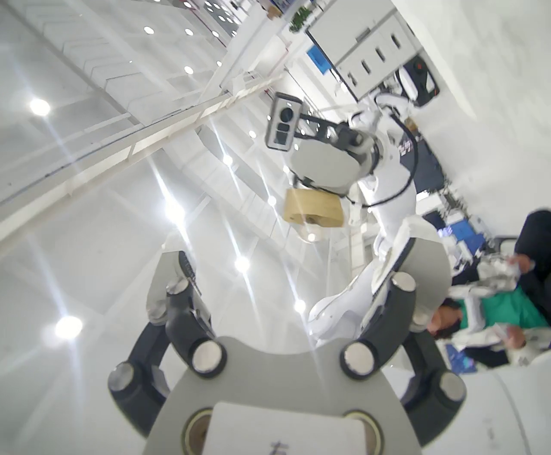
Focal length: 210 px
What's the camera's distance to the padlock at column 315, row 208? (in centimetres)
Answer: 15.4 cm
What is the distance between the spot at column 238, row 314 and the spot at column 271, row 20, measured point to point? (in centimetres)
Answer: 585.2 cm
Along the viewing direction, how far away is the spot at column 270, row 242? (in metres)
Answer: 4.515 m
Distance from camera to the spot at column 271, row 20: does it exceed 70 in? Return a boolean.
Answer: true
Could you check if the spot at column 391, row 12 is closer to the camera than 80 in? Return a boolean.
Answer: true
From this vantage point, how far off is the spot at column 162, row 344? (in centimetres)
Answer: 7.8 cm
